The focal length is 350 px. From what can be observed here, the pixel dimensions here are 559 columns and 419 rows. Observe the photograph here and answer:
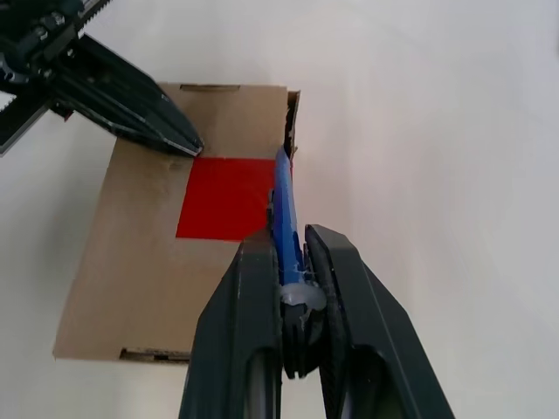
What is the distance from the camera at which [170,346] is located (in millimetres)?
129

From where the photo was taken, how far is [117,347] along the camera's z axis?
13.0 centimetres

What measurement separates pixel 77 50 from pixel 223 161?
8.3 centimetres

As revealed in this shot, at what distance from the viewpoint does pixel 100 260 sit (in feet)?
0.48

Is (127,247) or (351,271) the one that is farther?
(127,247)

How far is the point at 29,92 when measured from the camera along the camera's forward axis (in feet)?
0.51

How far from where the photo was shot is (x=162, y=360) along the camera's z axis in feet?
0.42

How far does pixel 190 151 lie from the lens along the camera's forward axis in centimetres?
16.4

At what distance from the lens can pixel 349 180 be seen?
0.760 feet

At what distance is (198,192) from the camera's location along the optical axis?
0.16 m

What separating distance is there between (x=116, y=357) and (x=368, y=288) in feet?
0.35

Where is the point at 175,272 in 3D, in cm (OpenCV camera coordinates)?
(-4.1, 2.7, 14.3)

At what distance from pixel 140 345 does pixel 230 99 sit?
0.13m

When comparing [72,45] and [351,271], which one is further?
[72,45]

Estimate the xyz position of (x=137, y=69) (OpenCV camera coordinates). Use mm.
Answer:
(-65, -66, 163)

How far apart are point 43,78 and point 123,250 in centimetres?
8.3

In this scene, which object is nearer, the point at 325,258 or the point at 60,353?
the point at 325,258

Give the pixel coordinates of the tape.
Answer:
[230,200]
